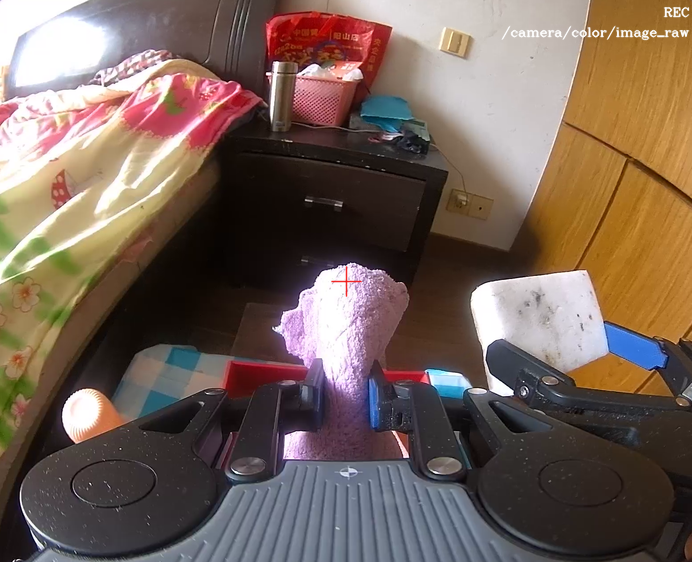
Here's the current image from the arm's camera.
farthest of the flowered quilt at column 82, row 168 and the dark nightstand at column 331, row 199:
the dark nightstand
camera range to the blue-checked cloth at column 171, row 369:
0.469 m
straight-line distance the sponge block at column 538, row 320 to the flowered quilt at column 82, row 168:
0.776 m
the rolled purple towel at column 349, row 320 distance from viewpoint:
0.136 m
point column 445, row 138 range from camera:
1.034 m
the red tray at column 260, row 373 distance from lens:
0.440 m
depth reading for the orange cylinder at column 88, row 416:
0.207 m
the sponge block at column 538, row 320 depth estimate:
0.153 m
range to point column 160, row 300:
0.602 m
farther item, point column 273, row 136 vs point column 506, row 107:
point column 506, row 107
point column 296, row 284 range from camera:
0.965 m
